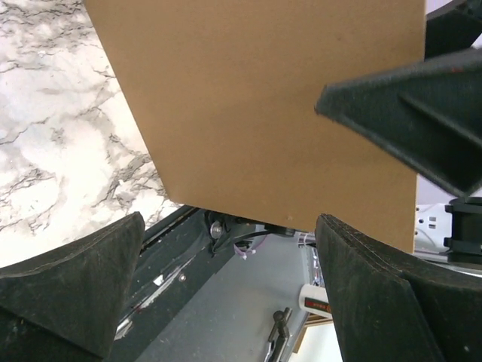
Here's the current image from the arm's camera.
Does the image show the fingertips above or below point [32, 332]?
above

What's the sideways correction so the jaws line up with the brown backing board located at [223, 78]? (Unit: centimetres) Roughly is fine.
left by 1

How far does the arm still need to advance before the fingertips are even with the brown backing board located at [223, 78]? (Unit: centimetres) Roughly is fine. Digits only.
15

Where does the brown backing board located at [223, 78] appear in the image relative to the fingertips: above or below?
above

